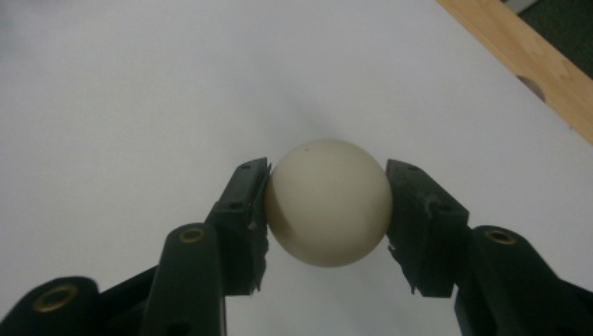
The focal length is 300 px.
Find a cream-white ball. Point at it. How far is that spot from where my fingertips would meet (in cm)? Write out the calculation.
Where the fingertips would meet: at (319, 191), depth ~ 11.2 cm
Cream-white ball: at (327, 203), depth ~ 8.1 cm
Forward = object depth - fingertip depth = 8.1 - 11.2 = -3.1 cm
Right of the fingertips ~ 0.0 cm
Down from the fingertips ~ 0.1 cm
Distance = sqrt(forward**2 + right**2 + down**2) = sqrt((-3.1)**2 + 0.0**2 + 0.1**2) = 3.1 cm
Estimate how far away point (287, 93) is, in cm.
27.3
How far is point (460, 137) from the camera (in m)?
0.281
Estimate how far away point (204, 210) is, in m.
0.232
